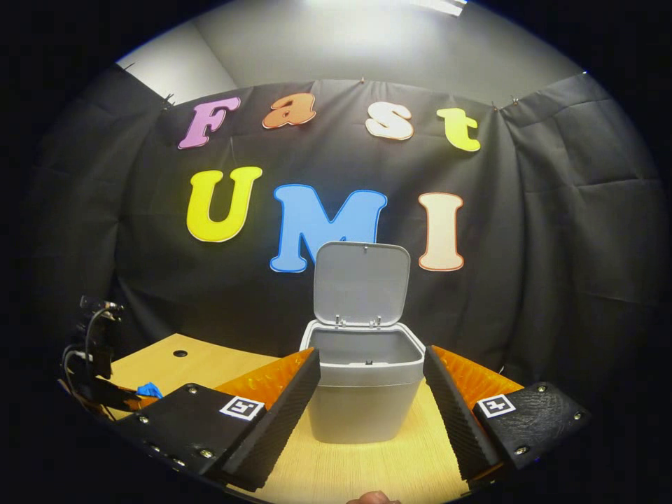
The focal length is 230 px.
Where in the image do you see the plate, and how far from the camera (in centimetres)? not in view
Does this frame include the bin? yep
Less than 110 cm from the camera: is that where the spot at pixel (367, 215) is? yep
